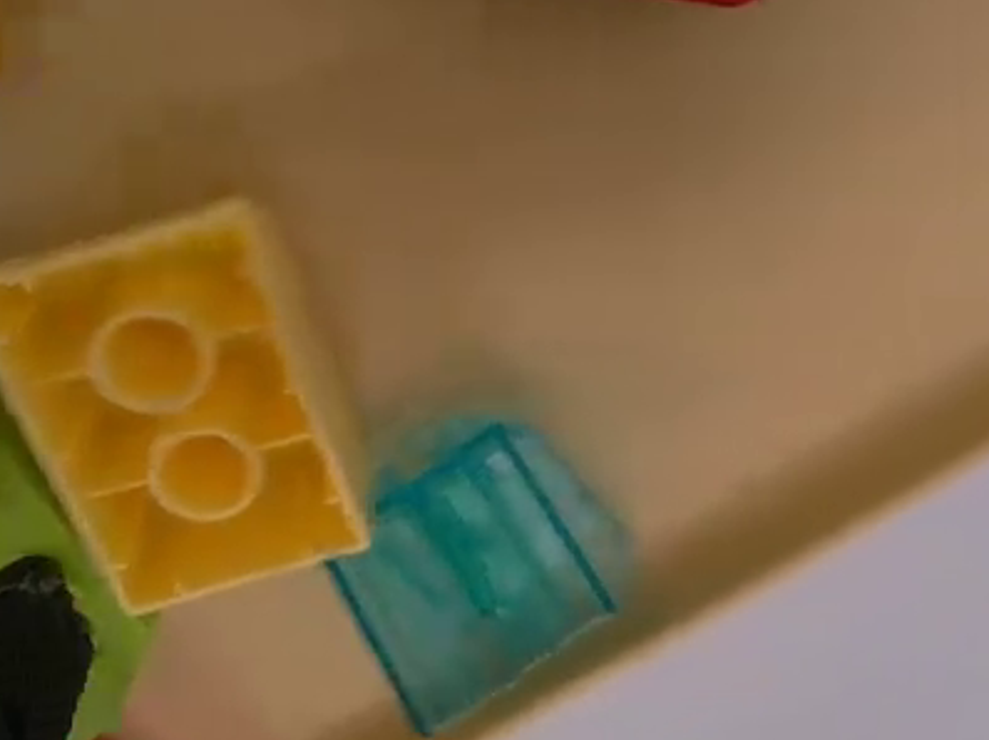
Input: To get the teal block @ x=480, y=572 over to the small yellow block @ x=160, y=391, would it have to go right or left in the image?
Output: Left.
Input: If the robot picked up the small yellow block @ x=160, y=391 and carried it over to the teal block @ x=480, y=572, would it move up or down in the image?
Output: Down.
Input: Does the teal block @ x=480, y=572 span more than 2cm in width? Return a boolean.
Output: True
